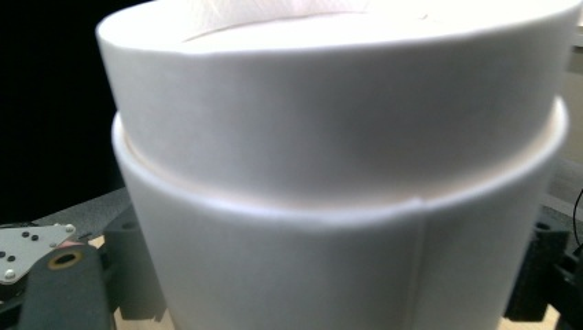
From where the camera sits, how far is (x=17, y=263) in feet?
0.740

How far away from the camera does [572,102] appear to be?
1.246m

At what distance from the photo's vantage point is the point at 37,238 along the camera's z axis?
0.812ft
